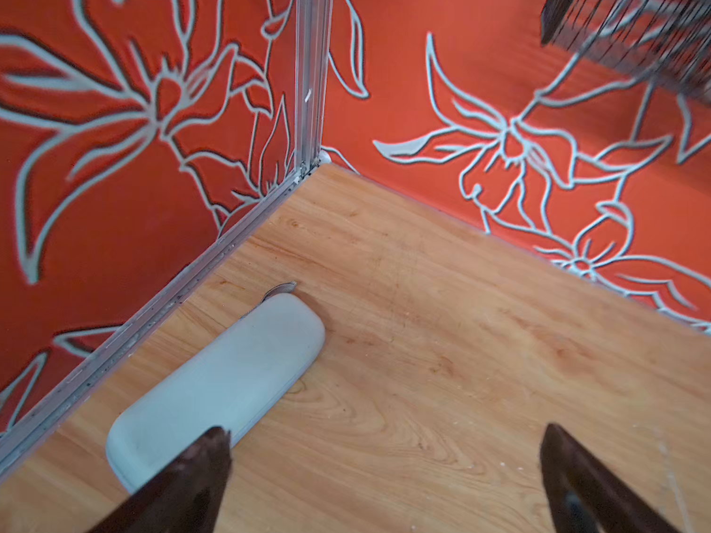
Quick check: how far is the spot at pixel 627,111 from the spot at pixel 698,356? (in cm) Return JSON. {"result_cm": 35.0}
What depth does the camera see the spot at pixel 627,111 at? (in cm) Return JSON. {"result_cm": 33.6}
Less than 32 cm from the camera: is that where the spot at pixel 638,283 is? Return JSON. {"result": false}
